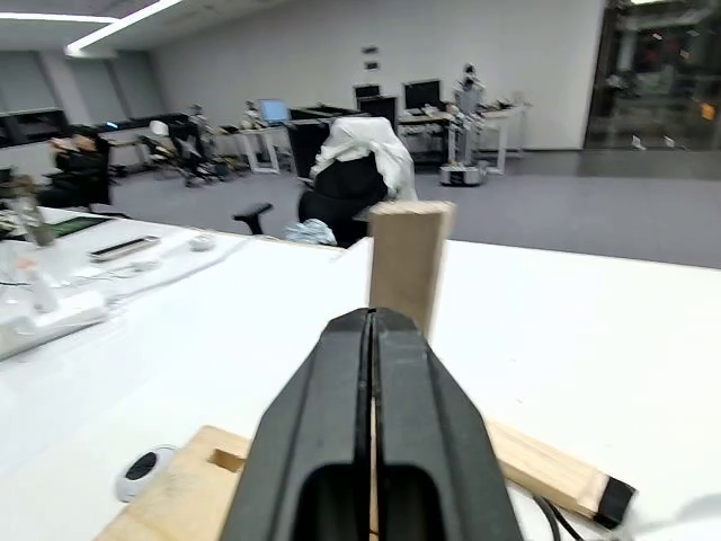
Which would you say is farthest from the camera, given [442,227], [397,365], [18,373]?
[18,373]

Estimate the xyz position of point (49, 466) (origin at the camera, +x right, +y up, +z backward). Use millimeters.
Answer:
(-286, -154, -301)

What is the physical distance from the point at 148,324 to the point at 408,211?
0.51 meters

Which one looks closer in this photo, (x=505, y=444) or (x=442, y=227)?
(x=442, y=227)

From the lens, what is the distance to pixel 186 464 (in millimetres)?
267

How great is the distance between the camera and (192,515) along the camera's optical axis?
0.23m

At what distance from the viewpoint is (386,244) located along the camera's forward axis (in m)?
0.13

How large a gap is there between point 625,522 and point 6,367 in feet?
2.22

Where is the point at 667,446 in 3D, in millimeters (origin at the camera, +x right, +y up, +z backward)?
(242, -123, -274)

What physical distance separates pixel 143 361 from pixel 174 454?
0.17 metres

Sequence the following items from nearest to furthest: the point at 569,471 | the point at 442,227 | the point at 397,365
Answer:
1. the point at 397,365
2. the point at 442,227
3. the point at 569,471

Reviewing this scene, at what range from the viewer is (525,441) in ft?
0.88

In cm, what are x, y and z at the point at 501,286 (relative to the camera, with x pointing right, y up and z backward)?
(19.9, 1.1, -50.7)

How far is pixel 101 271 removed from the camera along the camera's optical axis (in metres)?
0.63

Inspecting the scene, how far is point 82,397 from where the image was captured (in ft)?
1.23

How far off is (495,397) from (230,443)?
24.3cm

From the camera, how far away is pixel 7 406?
14.58 inches

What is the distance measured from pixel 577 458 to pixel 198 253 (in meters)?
0.73

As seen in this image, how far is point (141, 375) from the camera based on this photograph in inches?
15.69

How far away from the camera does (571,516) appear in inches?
9.10

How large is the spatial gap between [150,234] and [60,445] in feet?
2.09

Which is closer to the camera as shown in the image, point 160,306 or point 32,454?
point 32,454

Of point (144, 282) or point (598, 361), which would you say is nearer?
point (598, 361)
